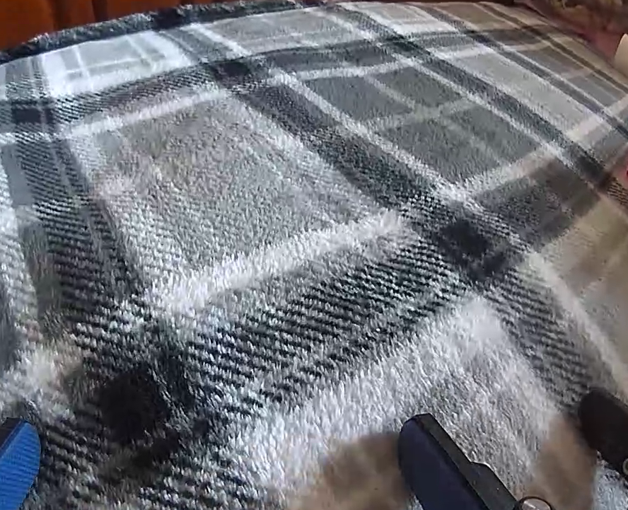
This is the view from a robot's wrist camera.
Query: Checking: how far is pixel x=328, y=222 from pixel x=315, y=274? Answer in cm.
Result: approx. 3.0 cm
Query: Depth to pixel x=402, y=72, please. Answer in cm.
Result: approx. 31.4 cm
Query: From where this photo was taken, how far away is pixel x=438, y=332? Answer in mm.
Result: approx. 148 mm
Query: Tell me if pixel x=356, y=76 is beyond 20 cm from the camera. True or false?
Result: true
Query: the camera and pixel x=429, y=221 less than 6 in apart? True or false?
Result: false
